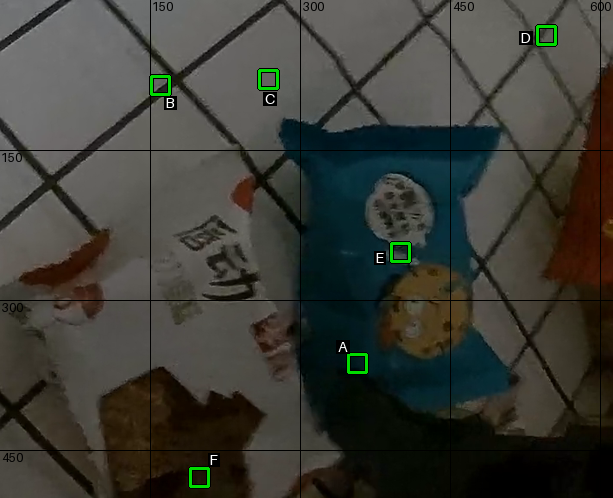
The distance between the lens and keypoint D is 23.5 centimetres.
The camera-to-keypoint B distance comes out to 15.7 centimetres.
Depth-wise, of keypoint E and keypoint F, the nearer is keypoint F.
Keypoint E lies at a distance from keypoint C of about 5.8 centimetres.
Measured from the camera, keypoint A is 16.7 centimetres away.
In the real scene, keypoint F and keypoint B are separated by 9.6 centimetres, point to point.
